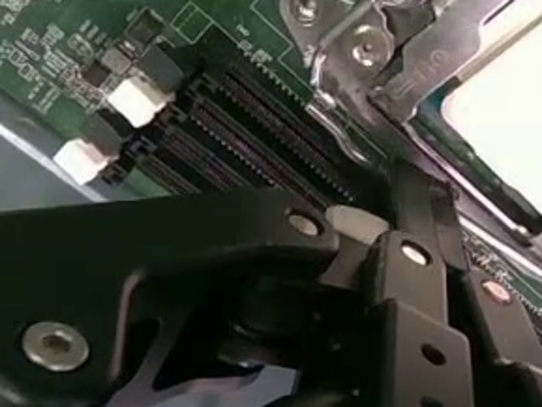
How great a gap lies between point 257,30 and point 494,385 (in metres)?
0.082

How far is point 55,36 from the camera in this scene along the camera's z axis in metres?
0.157

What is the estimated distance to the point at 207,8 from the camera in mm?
146

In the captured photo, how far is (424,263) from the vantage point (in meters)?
0.118

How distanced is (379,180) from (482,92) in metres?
0.035

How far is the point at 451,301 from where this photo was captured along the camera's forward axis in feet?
0.393

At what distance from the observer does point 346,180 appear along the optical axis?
165 millimetres

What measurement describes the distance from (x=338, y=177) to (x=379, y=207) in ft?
0.037

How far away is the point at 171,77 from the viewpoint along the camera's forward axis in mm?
135

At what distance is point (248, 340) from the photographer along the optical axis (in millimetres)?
111

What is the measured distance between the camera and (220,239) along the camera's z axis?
101mm

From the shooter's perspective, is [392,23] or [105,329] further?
[392,23]

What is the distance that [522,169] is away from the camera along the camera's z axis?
144 millimetres

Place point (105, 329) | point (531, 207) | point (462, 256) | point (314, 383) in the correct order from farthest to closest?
point (531, 207), point (462, 256), point (314, 383), point (105, 329)

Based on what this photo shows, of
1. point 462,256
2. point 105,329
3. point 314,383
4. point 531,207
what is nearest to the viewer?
point 105,329

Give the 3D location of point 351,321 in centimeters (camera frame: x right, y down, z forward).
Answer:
(1.1, 1.7, 10.4)

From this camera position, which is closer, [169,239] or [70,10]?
[169,239]

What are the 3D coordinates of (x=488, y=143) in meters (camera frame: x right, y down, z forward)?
(0.042, -0.012, 0.141)

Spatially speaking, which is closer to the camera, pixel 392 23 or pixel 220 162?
pixel 392 23

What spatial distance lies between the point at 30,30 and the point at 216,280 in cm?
8.3

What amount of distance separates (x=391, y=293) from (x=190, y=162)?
76 mm

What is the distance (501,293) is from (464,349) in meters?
0.030

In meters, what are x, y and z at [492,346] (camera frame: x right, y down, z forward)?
(0.032, 0.021, 0.103)
